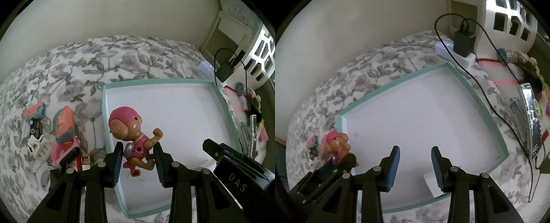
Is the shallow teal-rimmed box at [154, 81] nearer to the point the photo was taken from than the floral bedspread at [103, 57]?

Yes.

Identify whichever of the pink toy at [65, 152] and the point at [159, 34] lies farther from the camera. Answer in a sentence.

The point at [159, 34] is deeper.

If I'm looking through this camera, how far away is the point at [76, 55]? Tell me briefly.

About 0.257 m from the camera.

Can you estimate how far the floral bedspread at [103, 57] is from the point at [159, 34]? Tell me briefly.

0.300 m or so.

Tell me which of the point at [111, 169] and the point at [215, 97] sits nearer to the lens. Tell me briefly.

The point at [111, 169], it seems.

